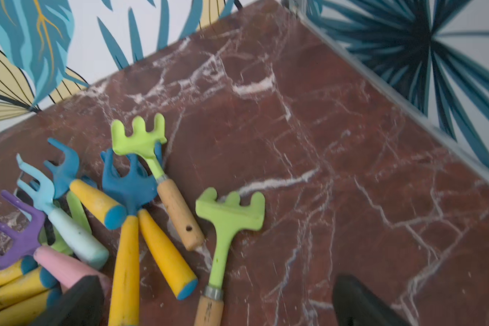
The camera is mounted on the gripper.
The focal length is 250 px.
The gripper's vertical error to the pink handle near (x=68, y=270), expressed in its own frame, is 13.3cm down.
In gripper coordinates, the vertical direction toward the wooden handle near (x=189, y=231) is down.
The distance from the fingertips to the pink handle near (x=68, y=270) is 23.3cm.
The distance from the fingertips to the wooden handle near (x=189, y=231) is 17.6cm.
